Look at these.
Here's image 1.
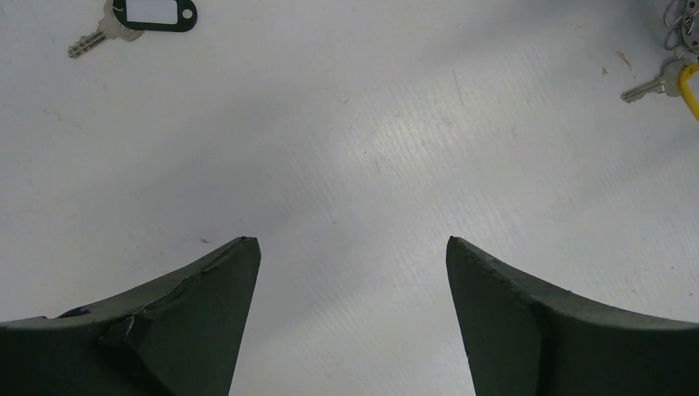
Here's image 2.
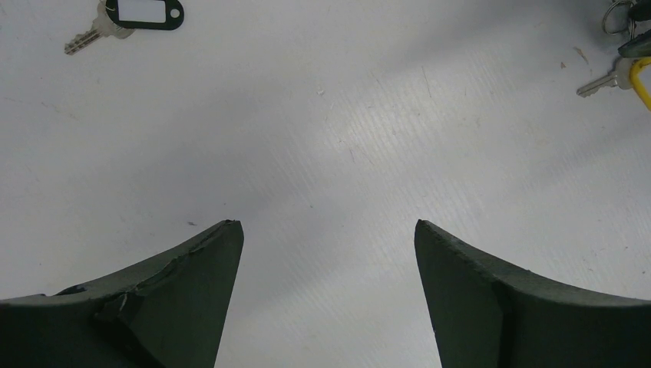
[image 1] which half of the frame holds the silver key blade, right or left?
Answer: right
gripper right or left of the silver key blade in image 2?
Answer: left
